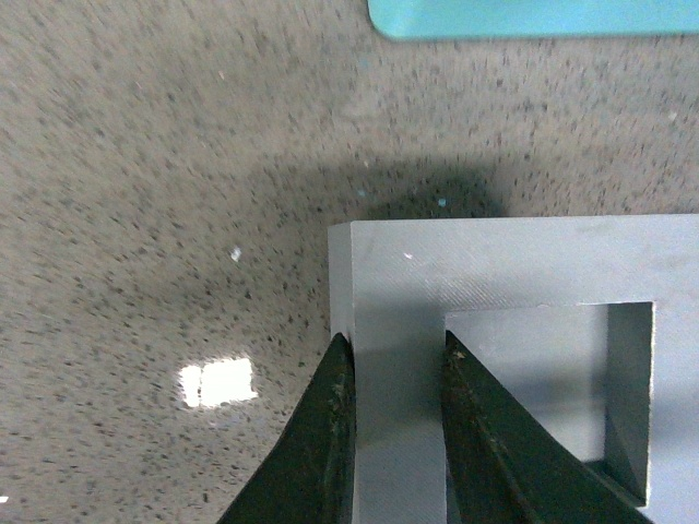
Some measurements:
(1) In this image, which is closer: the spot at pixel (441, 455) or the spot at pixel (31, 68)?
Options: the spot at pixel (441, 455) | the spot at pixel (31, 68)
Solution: the spot at pixel (441, 455)
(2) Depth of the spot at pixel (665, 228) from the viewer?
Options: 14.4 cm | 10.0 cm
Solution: 10.0 cm
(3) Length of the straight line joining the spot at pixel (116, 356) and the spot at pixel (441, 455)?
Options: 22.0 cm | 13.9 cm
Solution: 13.9 cm
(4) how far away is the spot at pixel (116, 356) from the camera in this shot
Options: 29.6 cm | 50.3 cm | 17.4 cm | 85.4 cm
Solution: 17.4 cm
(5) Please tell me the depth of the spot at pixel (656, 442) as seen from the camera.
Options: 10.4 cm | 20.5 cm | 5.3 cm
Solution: 10.4 cm
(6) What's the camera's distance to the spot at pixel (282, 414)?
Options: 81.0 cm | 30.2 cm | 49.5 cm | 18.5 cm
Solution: 18.5 cm
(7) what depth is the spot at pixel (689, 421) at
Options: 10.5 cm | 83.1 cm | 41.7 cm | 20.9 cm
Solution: 10.5 cm
